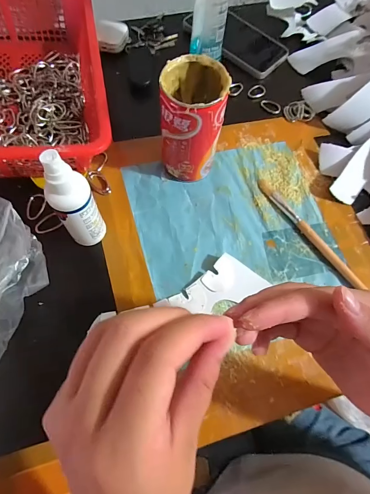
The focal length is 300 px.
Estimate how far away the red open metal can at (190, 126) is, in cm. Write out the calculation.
Edges: (203, 55), (178, 180)
Physical size ~ 14.0 cm
Apparent size = sqrt((203 - 178)**2 + (180 - 55)**2) = 127 px
Depth = focal length * physical size / apparent size = 300 * 14.0 / 127 = 33.1 cm
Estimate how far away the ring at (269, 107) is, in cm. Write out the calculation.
Edges: (260, 102), (280, 112)
Physical size ~ 3.2 cm
Apparent size = sqrt((280 - 260)**2 + (112 - 102)**2) = 22 px
Depth = focal length * physical size / apparent size = 300 * 3.2 / 22 = 43.6 cm
